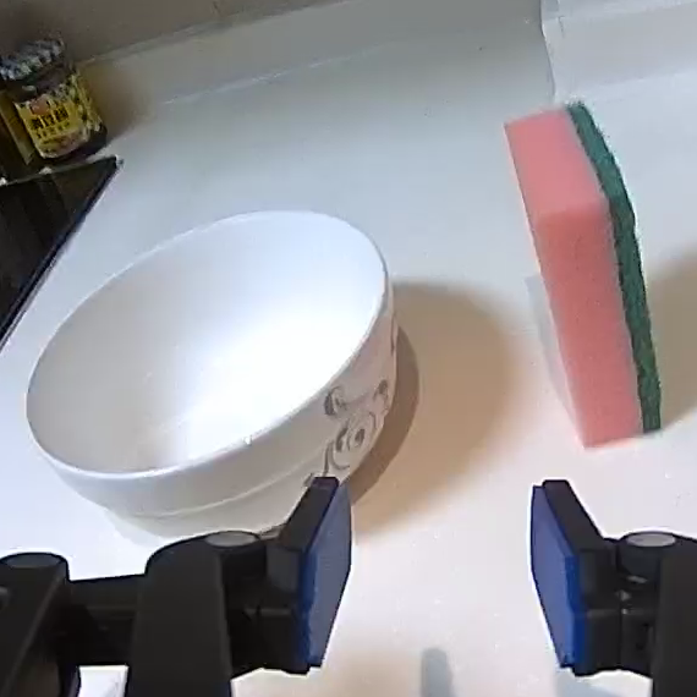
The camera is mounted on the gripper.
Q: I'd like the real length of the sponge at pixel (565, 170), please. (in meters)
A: Approx. 0.125 m.
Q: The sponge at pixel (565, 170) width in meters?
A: Approx. 0.033 m.
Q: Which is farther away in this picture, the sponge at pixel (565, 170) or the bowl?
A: The bowl.
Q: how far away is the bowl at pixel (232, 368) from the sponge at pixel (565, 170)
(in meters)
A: Approx. 0.196 m.
